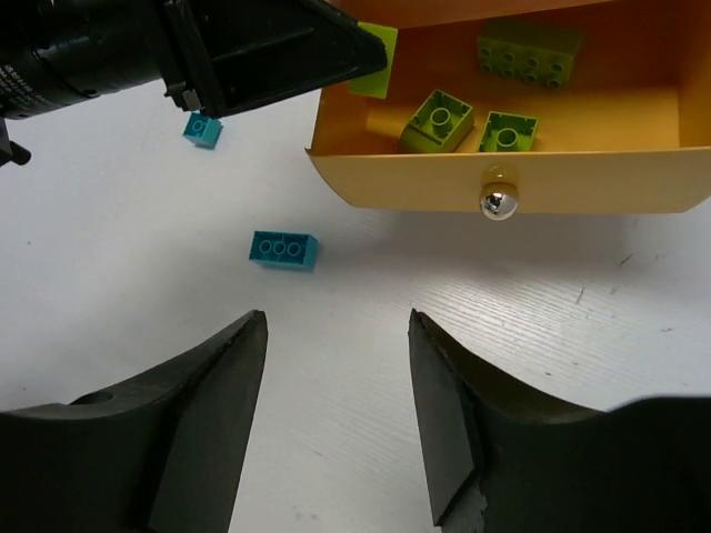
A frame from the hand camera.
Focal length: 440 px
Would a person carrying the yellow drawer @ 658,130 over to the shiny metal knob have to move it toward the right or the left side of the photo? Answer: Left
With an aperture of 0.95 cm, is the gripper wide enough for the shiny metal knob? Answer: No
